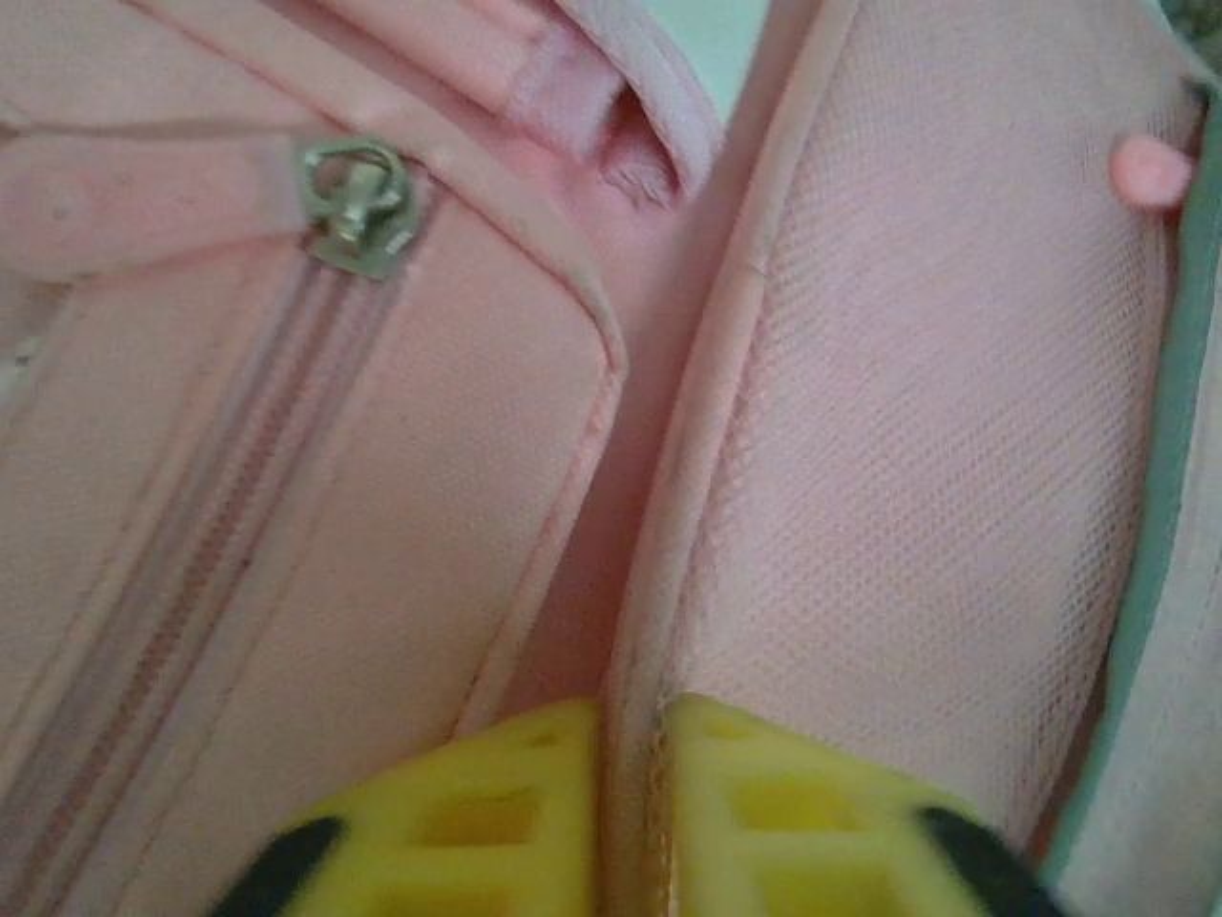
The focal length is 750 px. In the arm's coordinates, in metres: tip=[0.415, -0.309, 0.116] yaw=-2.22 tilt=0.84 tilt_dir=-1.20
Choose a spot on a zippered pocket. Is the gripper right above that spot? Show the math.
Zippered pocket: at (384, 537)
Going straight down, the gripper lands at: (631, 731)
Error right in the image: about -0.031 m
Error up in the image: about 0.024 m
Image right, in the arm's axes = (cos(yaw), sin(yaw)) = (cos(-2.22), sin(-2.22)) = (-0.605, -0.797)
Image up, in the arm's axes = (-sin(yaw), cos(yaw)) = (0.797, -0.605)
Move = error right * image right + error up * image up = -0.031 * (-0.605, -0.797) + 0.024 * (0.797, -0.605) = (0.038, 0.010) m
Goal = tip + move = (0.415, -0.309) + (0.038, 0.010) = (0.453, -0.299) m
Distance to move = sqrt(0.038^2 + 0.010^2) = 0.039 m
Lined up (within 0.02 m)? 0.039 >= 0.02, so no
